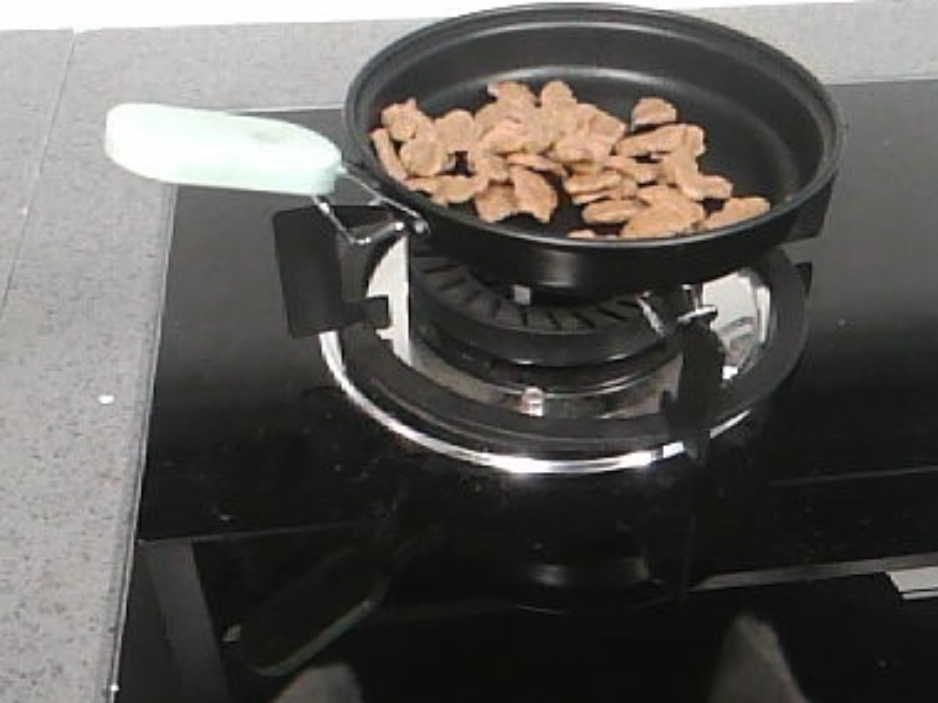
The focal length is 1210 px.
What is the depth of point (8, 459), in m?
0.410
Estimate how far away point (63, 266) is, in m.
0.489
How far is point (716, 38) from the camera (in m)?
0.454
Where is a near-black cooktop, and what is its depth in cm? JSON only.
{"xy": [921, 511], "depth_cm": 39.9}
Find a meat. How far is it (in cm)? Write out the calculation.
Position in the image: (543, 154)
Opposite edges: (380, 127), (734, 187)
Size in the image = √((734 − 380)² + (187 − 127)²) = 359 px
Physical size ≈ 12.2 cm
Depth = focal length × physical size / size in the image = 1210 × 12.2 / 359 = 41.1 cm
